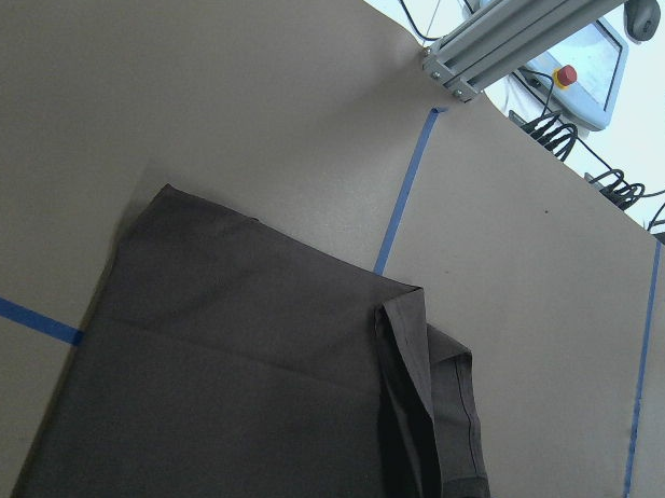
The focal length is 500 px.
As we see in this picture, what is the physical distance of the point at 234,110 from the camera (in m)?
0.421

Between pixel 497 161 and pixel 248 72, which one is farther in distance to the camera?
pixel 497 161

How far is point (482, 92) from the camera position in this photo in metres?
0.570

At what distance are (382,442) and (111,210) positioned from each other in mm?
288

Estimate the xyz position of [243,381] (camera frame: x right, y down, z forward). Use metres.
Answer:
(-0.068, 0.101, 0.382)

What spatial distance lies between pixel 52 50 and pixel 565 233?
552 mm

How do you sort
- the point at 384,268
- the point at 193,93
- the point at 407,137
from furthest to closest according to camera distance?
1. the point at 407,137
2. the point at 384,268
3. the point at 193,93

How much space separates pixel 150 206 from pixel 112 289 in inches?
2.62

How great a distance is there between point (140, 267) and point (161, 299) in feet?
0.088

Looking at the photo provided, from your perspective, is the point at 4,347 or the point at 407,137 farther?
the point at 407,137

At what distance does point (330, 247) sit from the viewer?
17.36 inches

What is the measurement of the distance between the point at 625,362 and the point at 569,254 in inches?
6.13

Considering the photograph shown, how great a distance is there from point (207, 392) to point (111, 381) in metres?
0.066

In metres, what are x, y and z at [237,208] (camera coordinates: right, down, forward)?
(-0.077, -0.033, 0.406)

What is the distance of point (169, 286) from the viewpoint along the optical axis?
0.369 meters

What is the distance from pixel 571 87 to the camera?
78.0cm

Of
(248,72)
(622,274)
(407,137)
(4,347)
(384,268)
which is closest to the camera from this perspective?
(4,347)

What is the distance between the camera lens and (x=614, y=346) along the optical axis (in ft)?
2.002

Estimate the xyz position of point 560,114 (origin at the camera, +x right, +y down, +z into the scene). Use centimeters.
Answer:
(35.7, -21.0, 78.1)

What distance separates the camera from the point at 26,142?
0.342 metres

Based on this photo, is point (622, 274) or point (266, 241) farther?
point (622, 274)

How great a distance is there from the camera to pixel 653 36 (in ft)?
3.126

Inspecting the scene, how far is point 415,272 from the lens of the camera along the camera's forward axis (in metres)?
0.482
